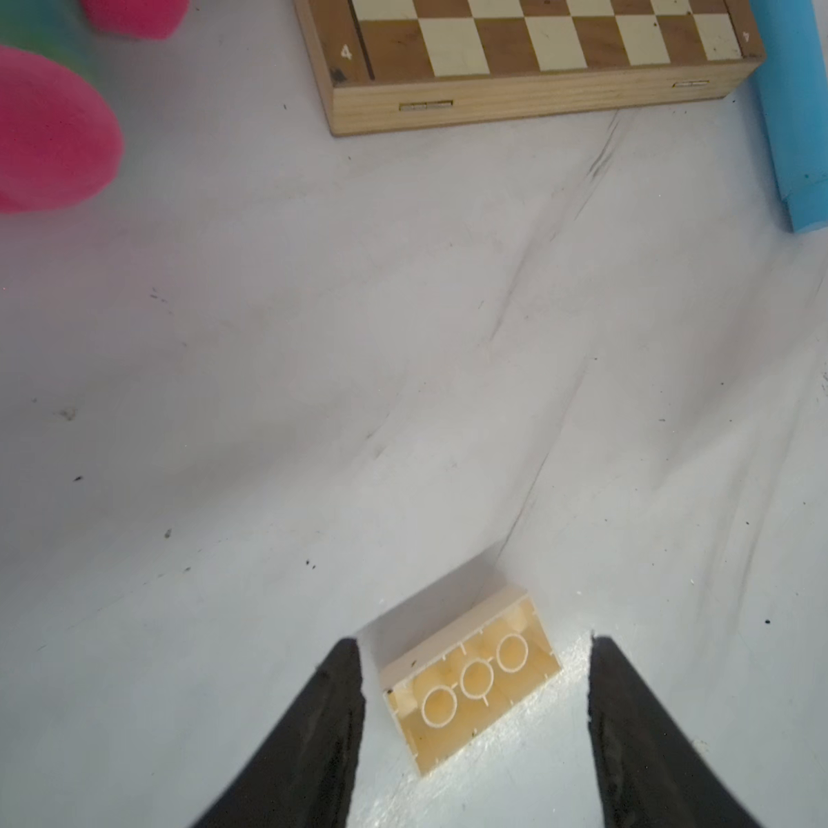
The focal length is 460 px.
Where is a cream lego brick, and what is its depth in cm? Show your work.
Location: (453, 685)
Endpoints: (397, 725), (542, 627)
Size in pixels = √((542 - 397)² + (725 - 627)²) = 175 px
Real size ≈ 6.2 cm
Distance from the camera = focal length × real size / size in pixels = 460 × 6.2 / 175 = 16.3 cm
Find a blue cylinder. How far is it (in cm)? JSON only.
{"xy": [789, 76], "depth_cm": 26.4}
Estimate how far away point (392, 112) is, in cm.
20.1
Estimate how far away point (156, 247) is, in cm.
17.9
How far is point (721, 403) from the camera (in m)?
0.252
